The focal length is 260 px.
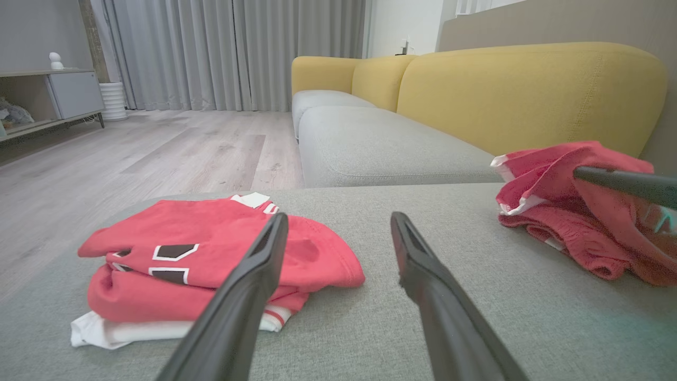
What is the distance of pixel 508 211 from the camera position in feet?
0.987

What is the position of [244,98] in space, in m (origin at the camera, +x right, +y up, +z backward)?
(-1.248, 1.364, -3.383)

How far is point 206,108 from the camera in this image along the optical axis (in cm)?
333.8

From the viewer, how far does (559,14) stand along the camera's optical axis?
91.7 centimetres

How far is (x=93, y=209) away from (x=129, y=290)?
4.062ft

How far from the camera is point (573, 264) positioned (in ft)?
0.878

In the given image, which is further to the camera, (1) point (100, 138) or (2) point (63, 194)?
(1) point (100, 138)

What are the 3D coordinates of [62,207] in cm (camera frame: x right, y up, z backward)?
(-118.2, -2.5, -104.2)

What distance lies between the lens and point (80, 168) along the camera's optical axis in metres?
1.410

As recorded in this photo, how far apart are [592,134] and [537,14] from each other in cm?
74.4

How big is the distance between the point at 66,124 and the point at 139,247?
3139mm

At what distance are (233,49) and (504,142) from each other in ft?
11.065

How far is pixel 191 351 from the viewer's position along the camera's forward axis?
0.174ft

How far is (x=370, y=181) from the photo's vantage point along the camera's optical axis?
2.035 ft

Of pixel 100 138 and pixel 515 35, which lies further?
pixel 100 138

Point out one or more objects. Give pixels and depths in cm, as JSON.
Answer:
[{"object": "yellow backrest", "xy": [529, 90], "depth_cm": 72.5}, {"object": "grey sofa seat", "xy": [371, 143], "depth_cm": 75.9}]

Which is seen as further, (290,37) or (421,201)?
(290,37)

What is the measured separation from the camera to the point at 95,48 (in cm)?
231.8
